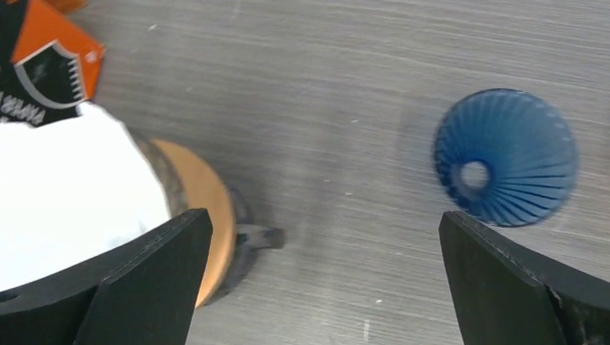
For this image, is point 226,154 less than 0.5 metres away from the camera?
yep
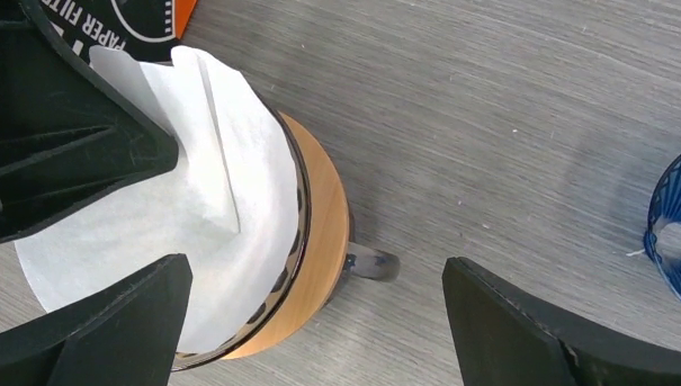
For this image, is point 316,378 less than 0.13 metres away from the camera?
nope
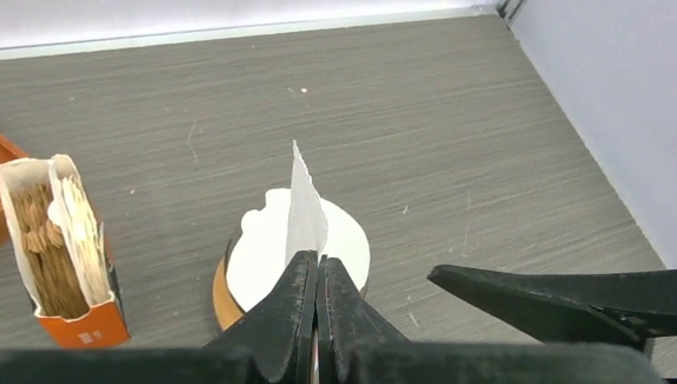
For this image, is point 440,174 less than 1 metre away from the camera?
yep
